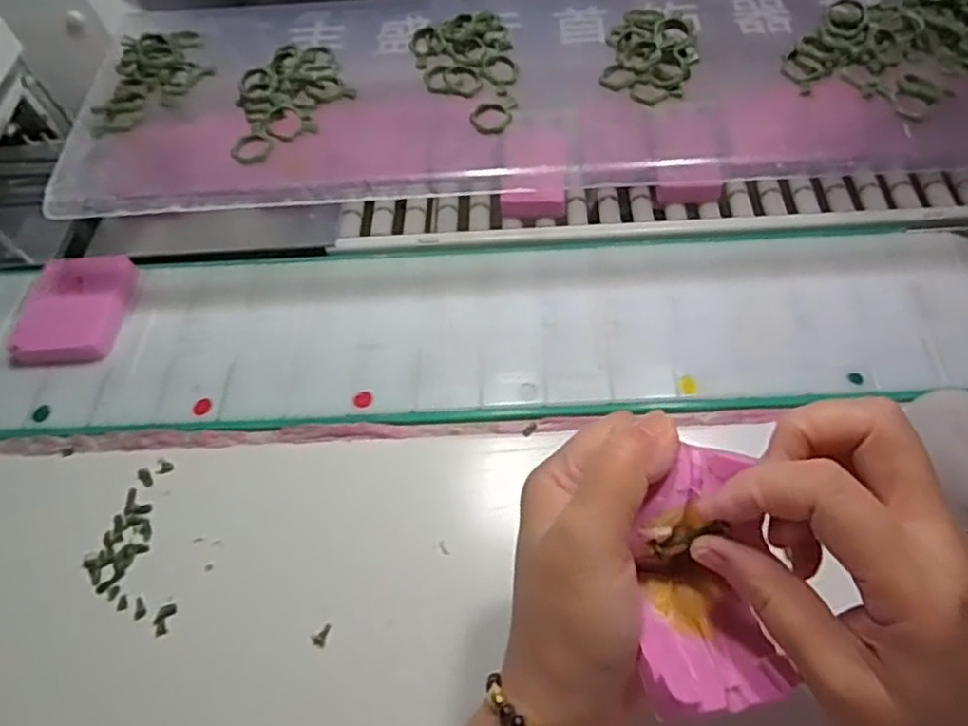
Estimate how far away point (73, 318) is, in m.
0.424
